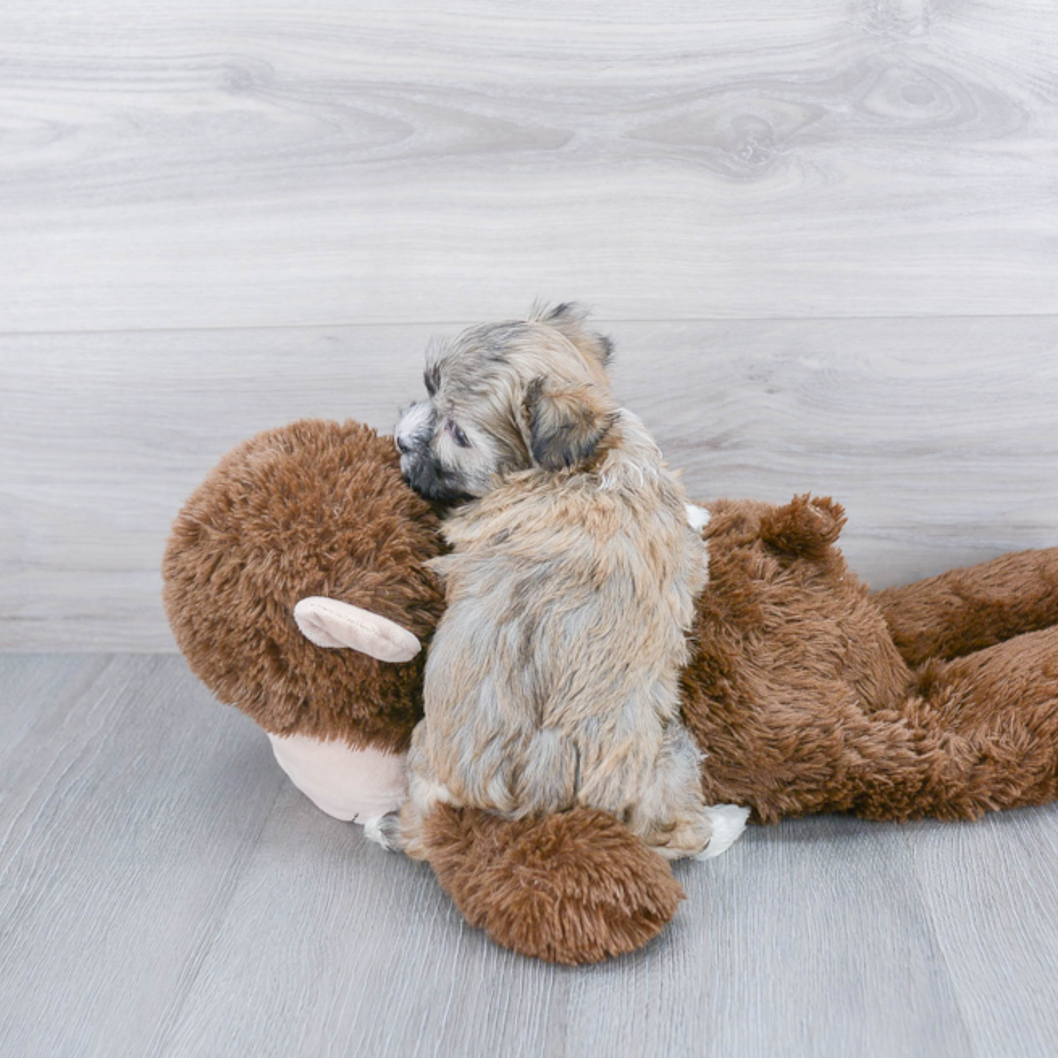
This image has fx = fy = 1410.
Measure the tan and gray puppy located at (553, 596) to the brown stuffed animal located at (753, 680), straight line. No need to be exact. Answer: 14 centimetres
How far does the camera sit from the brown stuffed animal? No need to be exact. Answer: 75 centimetres
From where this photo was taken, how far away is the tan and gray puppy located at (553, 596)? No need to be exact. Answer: 67 centimetres
